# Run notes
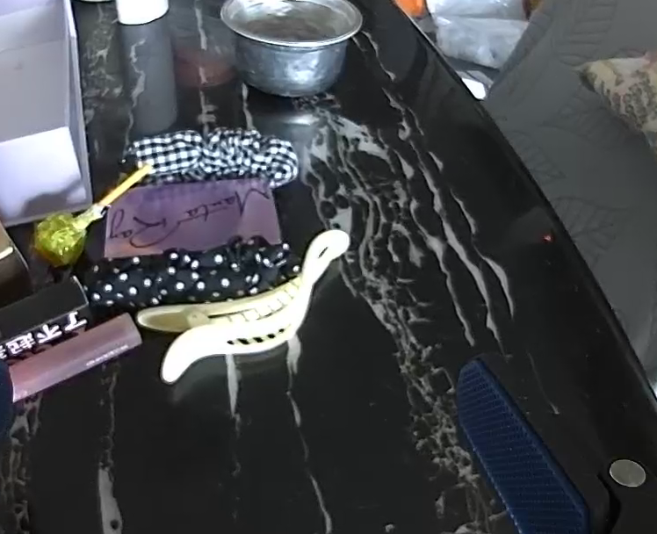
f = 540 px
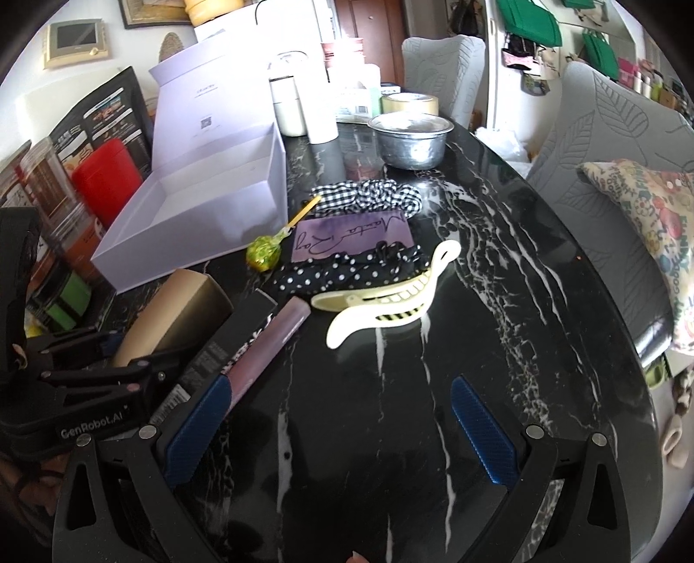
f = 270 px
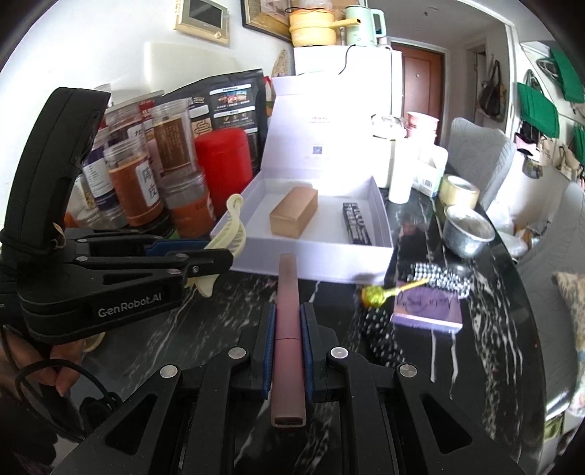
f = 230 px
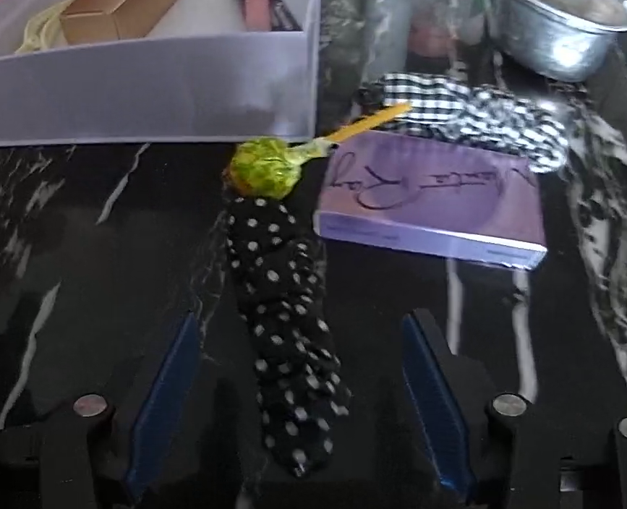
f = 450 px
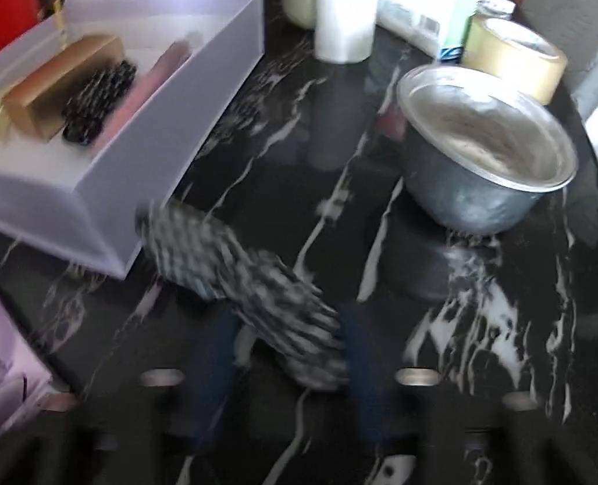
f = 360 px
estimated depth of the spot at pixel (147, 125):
143 mm.
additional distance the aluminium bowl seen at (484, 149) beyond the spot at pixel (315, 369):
78 mm.
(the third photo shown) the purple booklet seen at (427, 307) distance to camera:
212 mm.
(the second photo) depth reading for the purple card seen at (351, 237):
195 mm.
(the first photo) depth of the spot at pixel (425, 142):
356 mm.
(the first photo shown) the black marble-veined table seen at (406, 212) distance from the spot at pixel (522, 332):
97 mm.
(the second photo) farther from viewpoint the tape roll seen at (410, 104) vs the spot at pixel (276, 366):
The tape roll seen at (410, 104).
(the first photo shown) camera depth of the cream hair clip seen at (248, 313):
239 mm.
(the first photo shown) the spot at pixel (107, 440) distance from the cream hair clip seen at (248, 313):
84 mm.
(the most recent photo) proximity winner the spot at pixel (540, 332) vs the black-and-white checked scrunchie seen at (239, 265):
The black-and-white checked scrunchie seen at (239, 265).
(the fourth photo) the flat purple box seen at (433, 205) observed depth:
165 mm.
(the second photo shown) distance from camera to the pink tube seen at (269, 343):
153 mm.
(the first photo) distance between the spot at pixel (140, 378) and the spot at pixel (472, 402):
169 mm.
